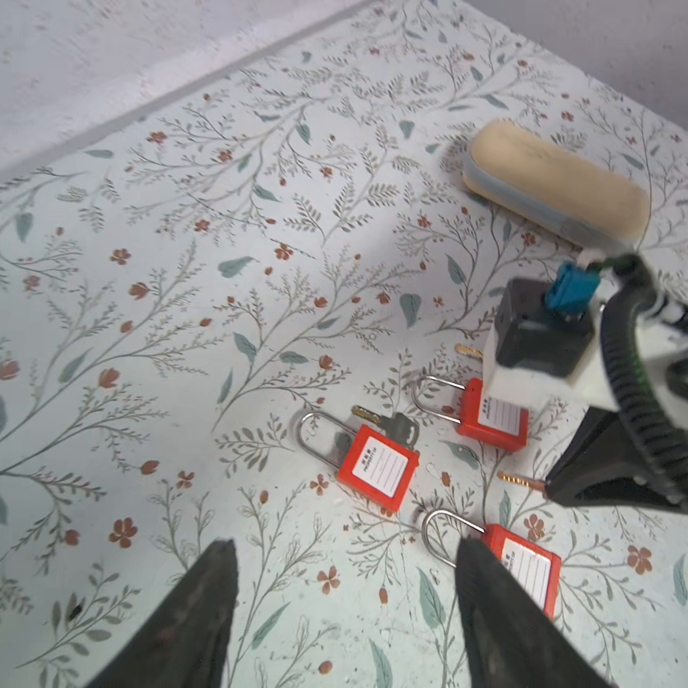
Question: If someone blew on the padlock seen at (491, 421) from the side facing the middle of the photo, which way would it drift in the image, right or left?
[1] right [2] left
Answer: 1

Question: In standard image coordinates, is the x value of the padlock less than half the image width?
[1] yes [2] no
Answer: 2

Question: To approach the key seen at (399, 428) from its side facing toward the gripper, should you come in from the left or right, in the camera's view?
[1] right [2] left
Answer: 2

